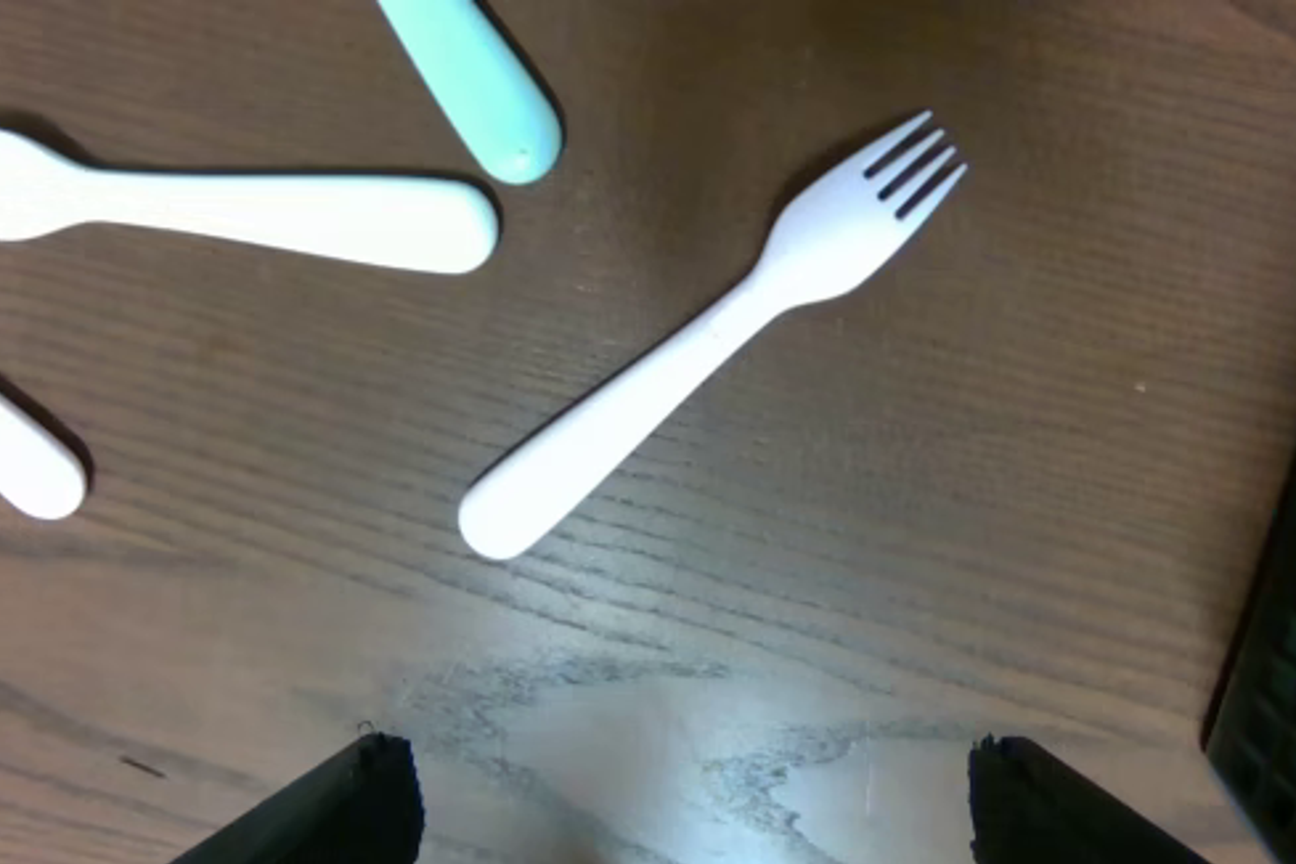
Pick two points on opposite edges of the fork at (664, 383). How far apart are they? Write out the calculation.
True size ≈ 16.0 cm
Opposite edges: (474, 550), (943, 140)
Size in the image = √((943 - 474)² + (550 - 140)²) = 623 px
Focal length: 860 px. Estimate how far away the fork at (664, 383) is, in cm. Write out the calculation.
Distance = focal length × true size / size in the image = 860 × 16.0 / 623 = 22.1 cm
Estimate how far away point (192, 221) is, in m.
0.216
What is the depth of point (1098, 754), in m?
0.247
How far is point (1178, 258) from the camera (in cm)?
21.5
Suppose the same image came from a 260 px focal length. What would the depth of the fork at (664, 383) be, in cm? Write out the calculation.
Distance = focal length × true size / size in the image = 260 × 16.0 / 623 = 6.7 cm
